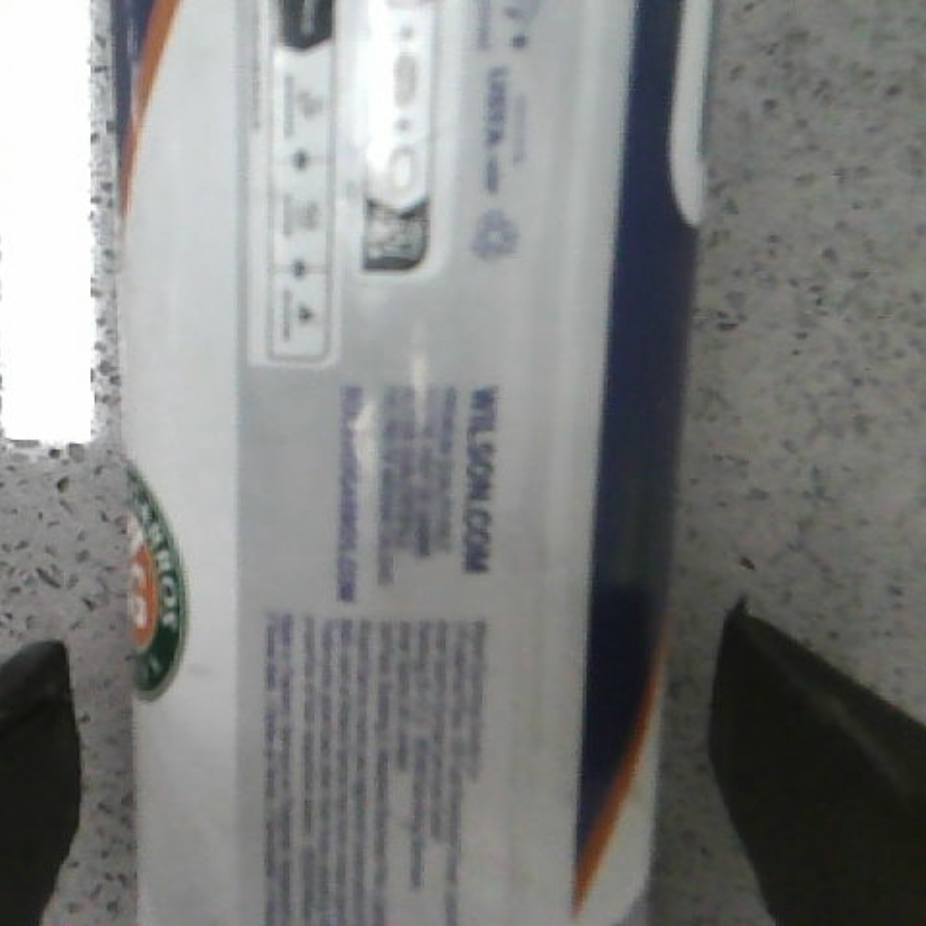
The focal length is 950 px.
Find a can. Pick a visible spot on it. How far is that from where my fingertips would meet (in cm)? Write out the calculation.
Where the fingertips would meet: at (402, 701), depth ≈ 11.7 cm
Can: at (411, 213), depth ≈ 8.1 cm
Ahead = object depth - fingertip depth = 8.1 - 11.7 = -3.6 cm
Right of the fingertips ≈ 0.0 cm
Down from the fingertips ≈ -5.1 cm
Total distance = √(ahead² + right² + down²) = √((-3.6)² + 0.0² + (-5.1)²) = 6.2 cm
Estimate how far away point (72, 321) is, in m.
0.156
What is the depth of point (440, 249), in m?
0.082
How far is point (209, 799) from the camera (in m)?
0.094
